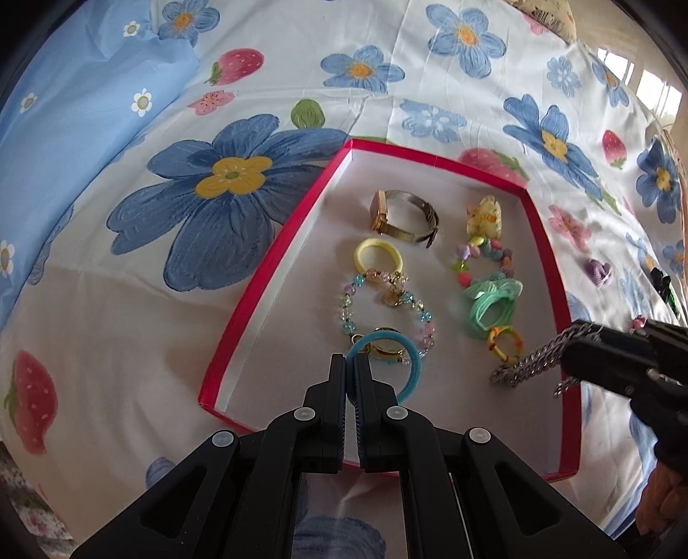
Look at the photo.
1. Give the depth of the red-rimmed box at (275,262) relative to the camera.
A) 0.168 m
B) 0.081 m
A
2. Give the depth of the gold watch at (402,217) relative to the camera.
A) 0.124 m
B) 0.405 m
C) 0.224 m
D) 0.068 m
C
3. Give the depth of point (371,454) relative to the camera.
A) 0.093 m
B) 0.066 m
B
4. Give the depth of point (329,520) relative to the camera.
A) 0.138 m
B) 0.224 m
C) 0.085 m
C
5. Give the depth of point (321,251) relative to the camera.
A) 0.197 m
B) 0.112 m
A
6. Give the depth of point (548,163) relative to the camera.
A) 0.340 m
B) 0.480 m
A
